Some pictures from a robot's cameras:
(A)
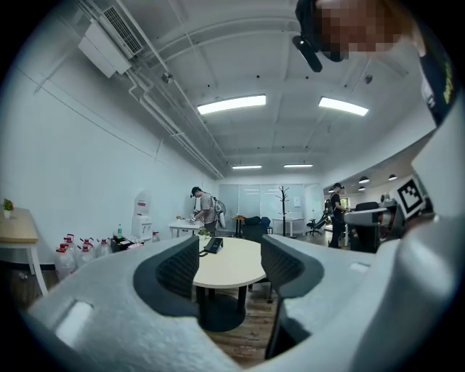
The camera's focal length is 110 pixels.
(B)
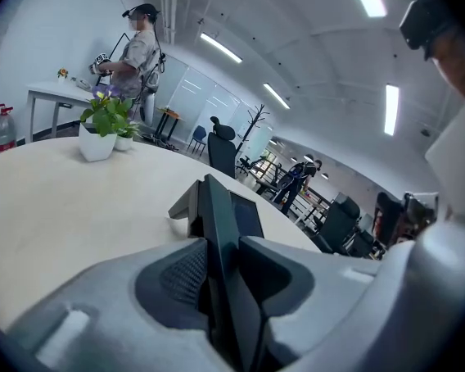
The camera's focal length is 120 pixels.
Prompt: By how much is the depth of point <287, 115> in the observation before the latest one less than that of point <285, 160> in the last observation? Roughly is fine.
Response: 12 ft

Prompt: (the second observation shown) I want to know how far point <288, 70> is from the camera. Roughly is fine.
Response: 9 ft

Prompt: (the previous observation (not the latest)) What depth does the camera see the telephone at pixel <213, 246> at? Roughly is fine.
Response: 3 ft

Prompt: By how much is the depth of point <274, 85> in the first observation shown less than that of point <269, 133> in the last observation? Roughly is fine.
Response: 11 ft

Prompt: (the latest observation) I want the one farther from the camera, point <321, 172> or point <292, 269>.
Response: Point <321, 172>

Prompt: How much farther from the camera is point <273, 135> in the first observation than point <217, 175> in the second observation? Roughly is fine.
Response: 10 ft

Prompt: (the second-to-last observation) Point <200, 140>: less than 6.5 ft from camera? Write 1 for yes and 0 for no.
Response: 0

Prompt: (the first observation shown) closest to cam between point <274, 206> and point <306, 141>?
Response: Point <306, 141>

